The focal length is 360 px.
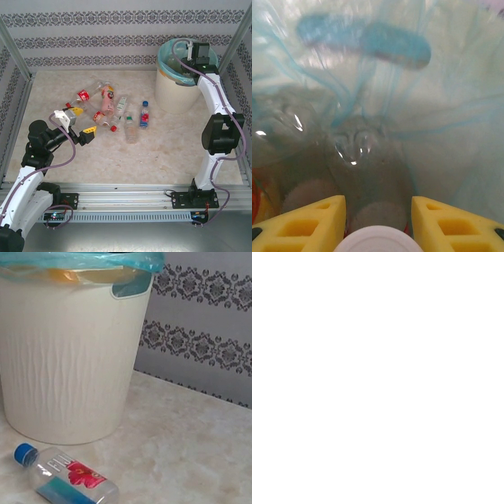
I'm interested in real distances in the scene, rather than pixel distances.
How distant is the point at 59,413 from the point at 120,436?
0.432 ft

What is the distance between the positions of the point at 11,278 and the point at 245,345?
1.766ft

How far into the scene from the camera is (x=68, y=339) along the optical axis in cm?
47.3

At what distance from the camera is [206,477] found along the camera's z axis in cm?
55.0

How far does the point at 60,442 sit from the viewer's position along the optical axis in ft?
1.846

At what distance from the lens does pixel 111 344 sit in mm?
503

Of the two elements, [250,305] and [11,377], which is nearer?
[11,377]

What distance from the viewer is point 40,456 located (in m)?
0.463

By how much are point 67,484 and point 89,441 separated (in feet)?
0.527

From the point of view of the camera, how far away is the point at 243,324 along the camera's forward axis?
2.613 feet

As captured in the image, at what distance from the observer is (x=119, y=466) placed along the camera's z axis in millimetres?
542

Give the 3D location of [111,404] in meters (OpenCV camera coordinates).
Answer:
(-0.024, 0.042, 0.568)

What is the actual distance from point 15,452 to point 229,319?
0.541m

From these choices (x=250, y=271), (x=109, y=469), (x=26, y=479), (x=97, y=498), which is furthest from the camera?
(x=250, y=271)

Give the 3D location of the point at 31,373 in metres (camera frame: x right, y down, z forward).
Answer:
(-0.137, -0.008, 0.505)

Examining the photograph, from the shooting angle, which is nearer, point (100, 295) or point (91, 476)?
point (91, 476)

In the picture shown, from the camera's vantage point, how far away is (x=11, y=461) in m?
0.514

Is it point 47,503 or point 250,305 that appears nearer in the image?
point 47,503

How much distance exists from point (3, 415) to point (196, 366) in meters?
0.469

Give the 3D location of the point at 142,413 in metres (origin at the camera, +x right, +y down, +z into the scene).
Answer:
(0.030, 0.069, 0.695)

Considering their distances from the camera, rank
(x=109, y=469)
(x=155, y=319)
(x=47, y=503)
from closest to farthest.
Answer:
(x=47, y=503)
(x=109, y=469)
(x=155, y=319)

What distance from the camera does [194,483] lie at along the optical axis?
0.533m

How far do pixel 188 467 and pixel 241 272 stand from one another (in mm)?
422
